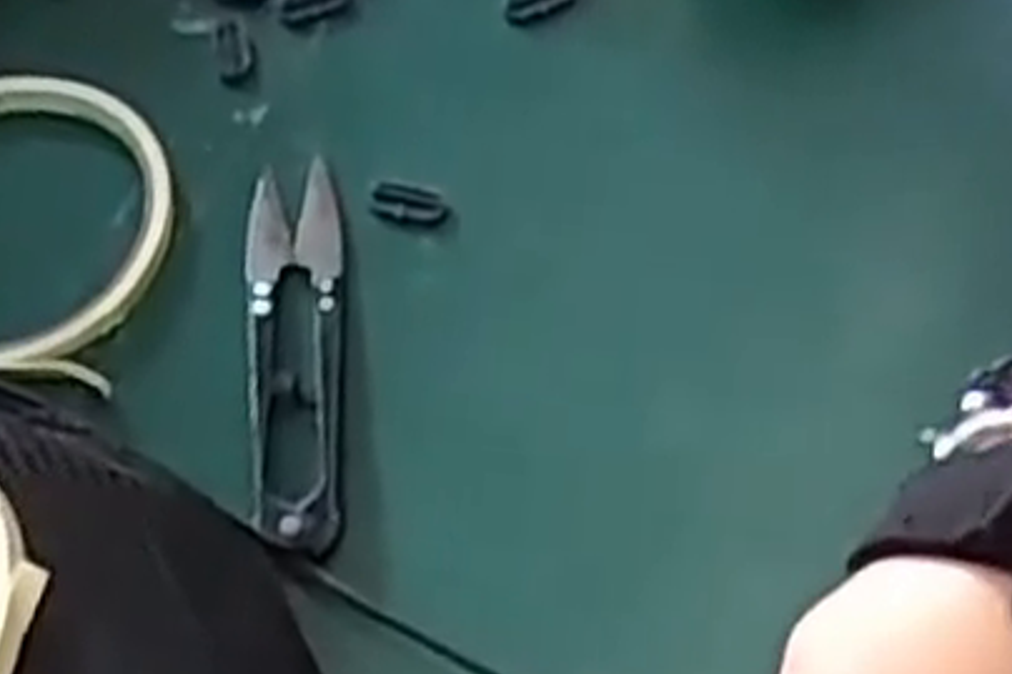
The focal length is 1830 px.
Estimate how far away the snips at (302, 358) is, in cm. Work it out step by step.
Opposite edges: (315, 155), (313, 560)
True size ~ 9.2 cm
Size in pixels = sqrt((315 - 313)**2 + (560 - 155)**2) = 405 px
Depth = focal length * true size / size in pixels = 1830 * 9.2 / 405 = 41.6 cm
